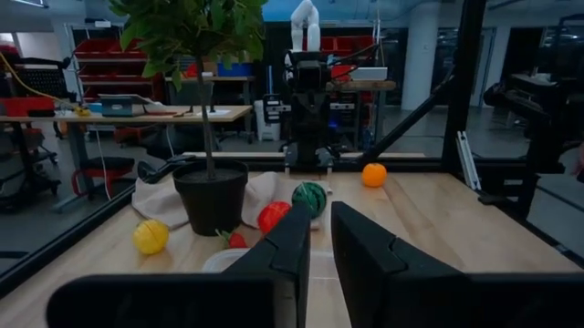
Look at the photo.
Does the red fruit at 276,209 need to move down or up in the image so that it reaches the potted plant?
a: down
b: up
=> b
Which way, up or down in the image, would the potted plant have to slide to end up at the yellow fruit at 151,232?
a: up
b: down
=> b
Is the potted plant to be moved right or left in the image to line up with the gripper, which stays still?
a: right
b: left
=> a
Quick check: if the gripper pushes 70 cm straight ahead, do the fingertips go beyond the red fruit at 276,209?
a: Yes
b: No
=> a
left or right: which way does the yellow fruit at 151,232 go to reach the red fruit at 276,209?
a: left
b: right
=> b
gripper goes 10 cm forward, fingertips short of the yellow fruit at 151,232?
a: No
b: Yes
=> b
